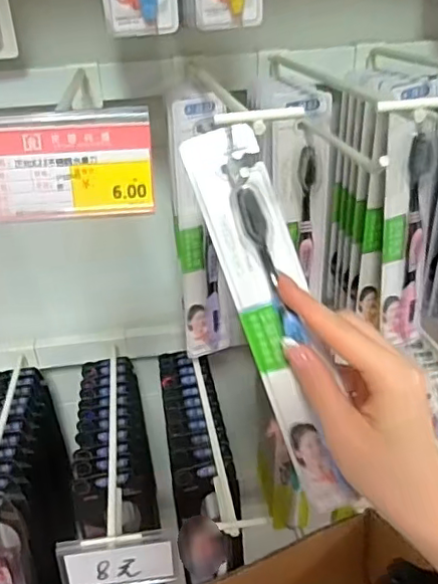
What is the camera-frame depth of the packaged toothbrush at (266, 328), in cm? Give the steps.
Edge pixels: (212, 129), (347, 507)
True size across the view ≈ 23.4 cm
Size in pixels = √((347 - 212)² + (507 - 129)²) = 401 px
Focal length ≈ 580 px
Depth = focal length × true size / size in pixels = 580 × 23.4 / 401 = 33.8 cm
